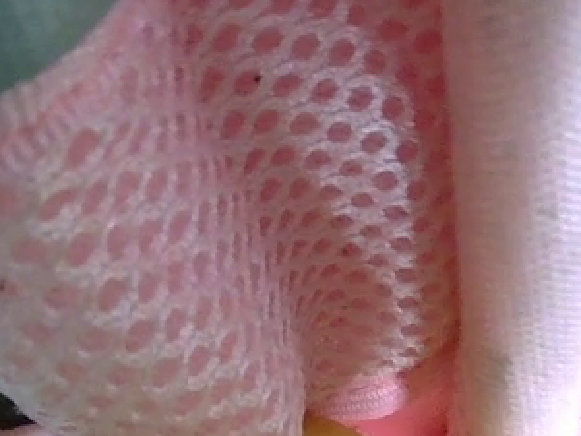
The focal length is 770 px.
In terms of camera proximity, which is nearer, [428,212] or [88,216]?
[88,216]

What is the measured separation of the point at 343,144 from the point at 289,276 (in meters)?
0.016

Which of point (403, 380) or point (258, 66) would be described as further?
point (403, 380)

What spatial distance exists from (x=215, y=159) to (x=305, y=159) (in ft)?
0.033

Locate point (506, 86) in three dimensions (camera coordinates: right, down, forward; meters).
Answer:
(0.018, -0.011, 0.066)

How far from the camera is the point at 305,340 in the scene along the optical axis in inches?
3.44

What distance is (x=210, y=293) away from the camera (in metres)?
0.067

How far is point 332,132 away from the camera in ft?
0.242

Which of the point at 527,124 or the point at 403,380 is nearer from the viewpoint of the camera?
the point at 527,124

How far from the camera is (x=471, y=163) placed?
0.072 metres

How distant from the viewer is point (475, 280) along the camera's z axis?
0.260 feet

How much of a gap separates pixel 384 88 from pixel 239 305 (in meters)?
0.024

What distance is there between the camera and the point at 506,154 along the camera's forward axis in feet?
0.227

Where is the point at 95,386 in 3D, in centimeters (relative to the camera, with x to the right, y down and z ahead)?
(-1.6, 1.4, 6.4)

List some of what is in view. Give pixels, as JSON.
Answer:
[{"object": "pink mesh side pocket", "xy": [274, 155]}]

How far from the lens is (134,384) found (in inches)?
2.53

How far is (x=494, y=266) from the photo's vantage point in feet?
0.251
